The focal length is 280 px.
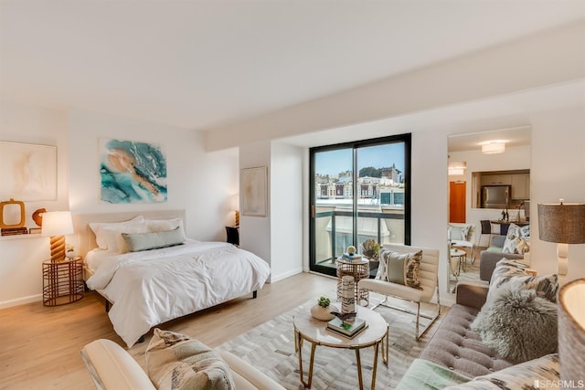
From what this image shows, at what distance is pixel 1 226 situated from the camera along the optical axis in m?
3.47

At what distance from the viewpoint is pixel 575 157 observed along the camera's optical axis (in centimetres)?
267

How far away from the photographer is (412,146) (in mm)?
3850

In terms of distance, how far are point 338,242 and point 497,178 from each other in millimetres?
2500

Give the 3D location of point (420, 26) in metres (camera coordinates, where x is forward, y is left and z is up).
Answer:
(2.00, -0.91, 1.20)

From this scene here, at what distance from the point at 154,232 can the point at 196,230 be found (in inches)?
48.4

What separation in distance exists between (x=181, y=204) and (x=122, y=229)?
47.0 inches

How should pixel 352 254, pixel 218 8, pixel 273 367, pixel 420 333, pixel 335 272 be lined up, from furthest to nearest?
pixel 335 272 → pixel 352 254 → pixel 420 333 → pixel 273 367 → pixel 218 8

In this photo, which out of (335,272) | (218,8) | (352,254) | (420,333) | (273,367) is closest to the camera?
(218,8)

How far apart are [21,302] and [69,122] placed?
2434 mm

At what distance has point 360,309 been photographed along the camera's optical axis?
2.41 m

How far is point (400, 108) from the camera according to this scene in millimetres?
2805

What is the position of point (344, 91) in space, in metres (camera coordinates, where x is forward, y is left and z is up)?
(3.23, -0.59, 1.18)

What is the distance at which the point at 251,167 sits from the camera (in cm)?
471

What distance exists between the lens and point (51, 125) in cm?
390

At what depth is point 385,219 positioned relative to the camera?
427cm

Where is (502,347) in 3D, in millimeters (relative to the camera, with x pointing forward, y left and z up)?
(1670, -1242, -904)

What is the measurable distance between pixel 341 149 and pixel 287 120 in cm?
124

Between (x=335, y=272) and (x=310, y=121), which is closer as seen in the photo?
(x=310, y=121)

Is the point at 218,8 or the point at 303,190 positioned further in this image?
the point at 303,190

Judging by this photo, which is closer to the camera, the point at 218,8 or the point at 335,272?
the point at 218,8

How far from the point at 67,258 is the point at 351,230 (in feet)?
13.5

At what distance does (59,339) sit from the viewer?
110 inches
